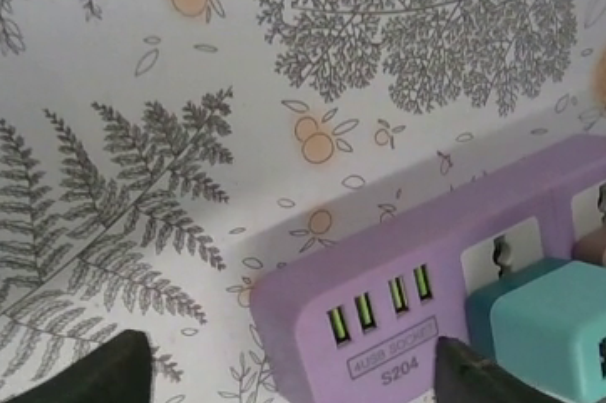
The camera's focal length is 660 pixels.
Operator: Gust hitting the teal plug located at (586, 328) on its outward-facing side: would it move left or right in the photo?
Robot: left
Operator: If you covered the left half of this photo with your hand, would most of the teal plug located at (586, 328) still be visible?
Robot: yes
